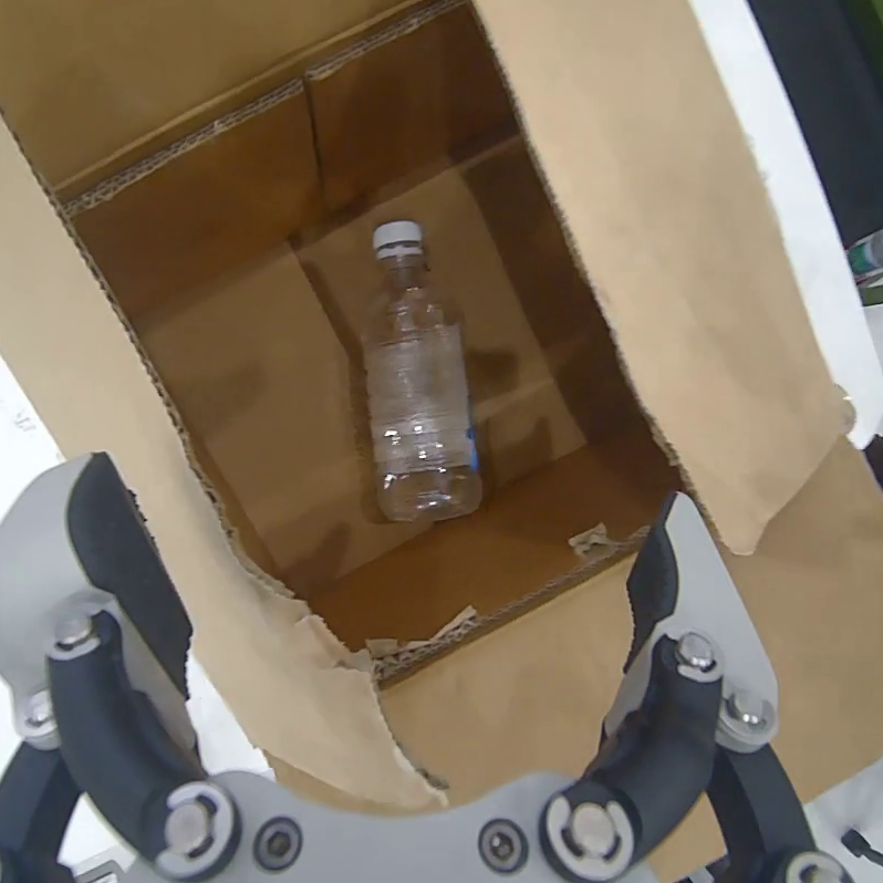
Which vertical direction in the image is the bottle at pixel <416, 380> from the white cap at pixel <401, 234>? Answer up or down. down
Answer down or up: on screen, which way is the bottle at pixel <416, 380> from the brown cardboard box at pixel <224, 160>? down
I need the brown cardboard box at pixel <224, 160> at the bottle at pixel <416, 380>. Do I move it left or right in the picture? right
